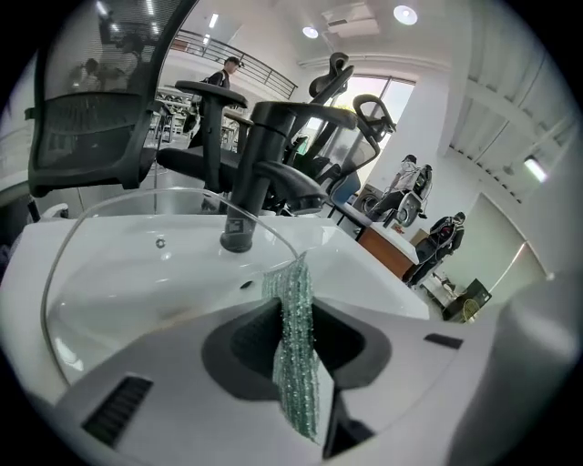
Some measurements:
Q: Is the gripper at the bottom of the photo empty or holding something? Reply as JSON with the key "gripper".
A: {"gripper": "holding something"}
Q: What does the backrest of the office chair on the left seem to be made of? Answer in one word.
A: Mesh
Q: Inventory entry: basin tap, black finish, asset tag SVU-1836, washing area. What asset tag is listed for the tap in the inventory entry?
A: The asset tag listed for the tap is SVU-1836.
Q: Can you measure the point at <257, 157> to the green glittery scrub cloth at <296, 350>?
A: ~6.8 inches
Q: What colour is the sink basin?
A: White
